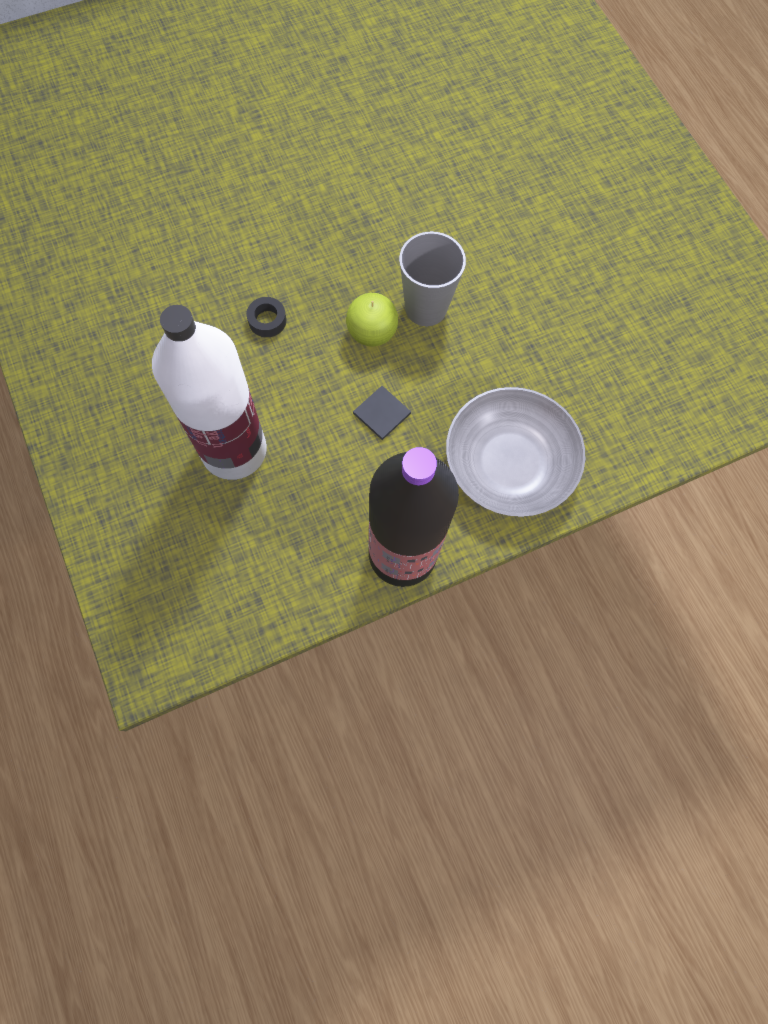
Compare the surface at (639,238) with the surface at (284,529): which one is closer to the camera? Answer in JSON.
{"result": "surface at (284,529)"}
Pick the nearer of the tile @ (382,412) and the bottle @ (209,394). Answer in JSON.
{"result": "bottle"}
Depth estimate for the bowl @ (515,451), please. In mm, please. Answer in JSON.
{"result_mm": 981}
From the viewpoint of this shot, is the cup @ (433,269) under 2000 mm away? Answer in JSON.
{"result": true}
